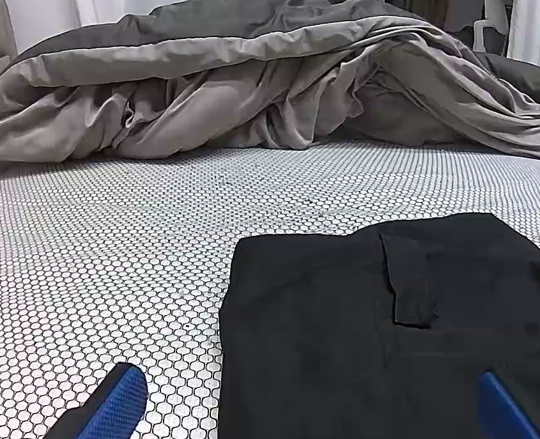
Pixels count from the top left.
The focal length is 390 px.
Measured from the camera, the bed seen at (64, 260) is 16.0 inches away.
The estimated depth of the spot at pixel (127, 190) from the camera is 22.8 inches.
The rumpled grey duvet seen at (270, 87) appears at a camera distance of 26.8 inches.
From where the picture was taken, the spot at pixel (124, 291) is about 14.2 inches away.
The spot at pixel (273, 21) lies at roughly 24.4 inches from the camera.
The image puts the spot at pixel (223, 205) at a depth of 21.4 inches.
